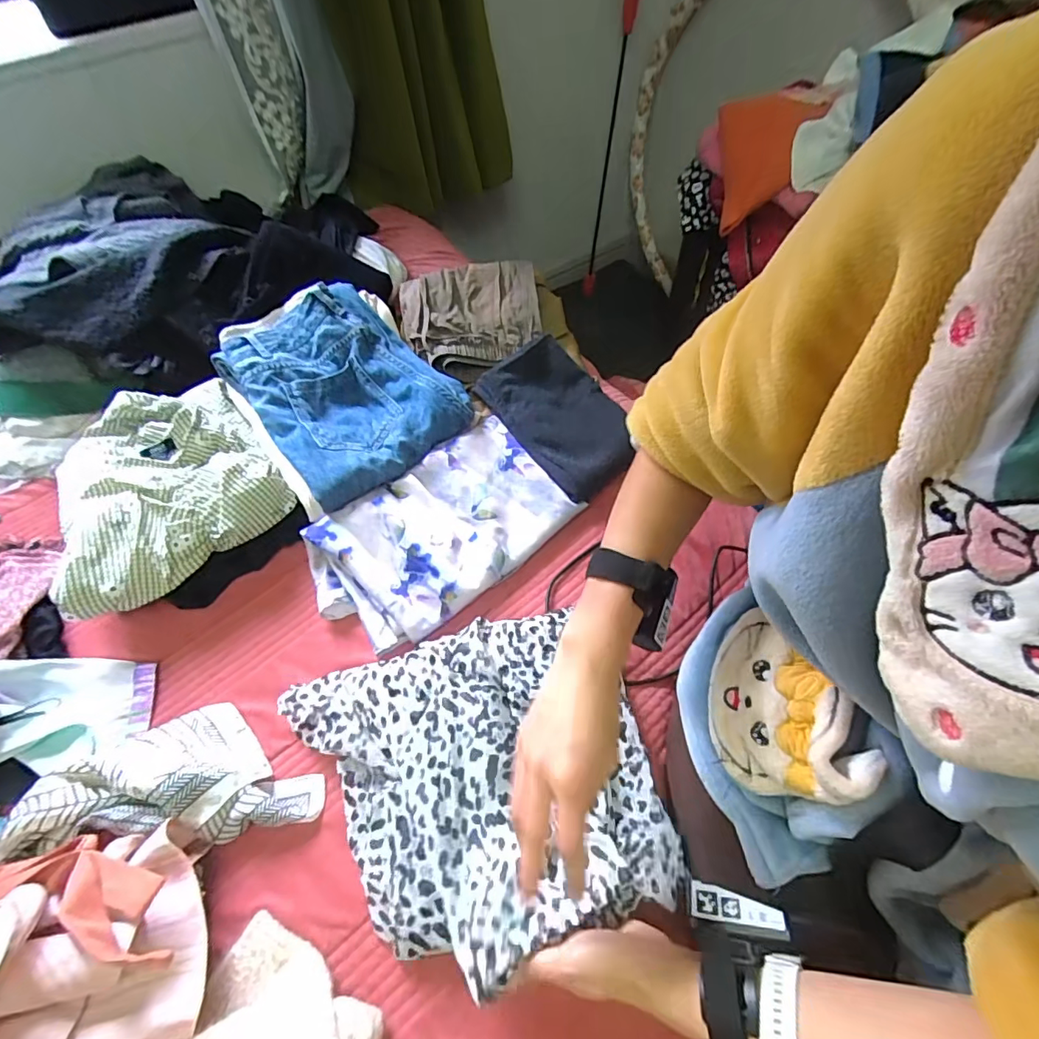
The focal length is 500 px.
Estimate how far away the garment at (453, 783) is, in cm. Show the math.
Endpoints: (352, 666), (498, 997)
Real size ≈ 34.7 cm
Apparent size = sqrt((498 - 352)^2 + (997 - 666)^2) = 362 px
Depth = focal length * real size / apparent size = 500 * 34.7 / 362 = 47.9 cm
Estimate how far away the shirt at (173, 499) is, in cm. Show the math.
Endpoints: (49, 594), (267, 452)
Real size ≈ 33.5 cm
Apparent size = sqrt((267 - 49)^2 + (594 - 452)^2) = 260 px
Depth = focal length * real size / apparent size = 500 * 33.5 / 260 = 64.4 cm
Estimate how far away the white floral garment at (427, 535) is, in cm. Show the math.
Endpoints: (323, 616), (532, 459)
Real size ≈ 33.7 cm
Apparent size = sqrt((532 - 323)^2 + (616 - 459)^2) = 261 px
Depth = focal length * real size / apparent size = 500 * 33.7 / 261 = 64.6 cm
